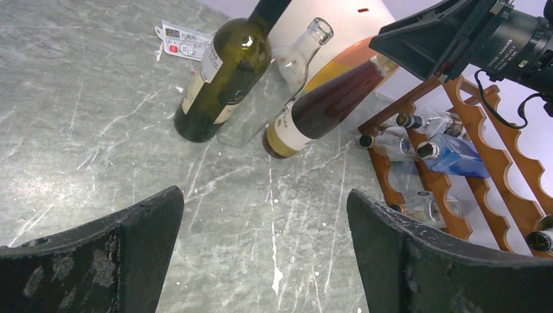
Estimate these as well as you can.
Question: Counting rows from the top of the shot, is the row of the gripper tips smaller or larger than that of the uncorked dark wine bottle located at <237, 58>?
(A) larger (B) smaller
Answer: (A)

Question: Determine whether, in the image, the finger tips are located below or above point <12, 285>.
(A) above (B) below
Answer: (A)

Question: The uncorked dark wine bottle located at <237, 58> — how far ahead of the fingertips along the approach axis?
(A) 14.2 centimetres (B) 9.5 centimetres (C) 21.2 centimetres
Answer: (C)

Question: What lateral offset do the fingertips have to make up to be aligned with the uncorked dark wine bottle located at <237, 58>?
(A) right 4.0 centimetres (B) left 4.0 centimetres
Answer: (B)

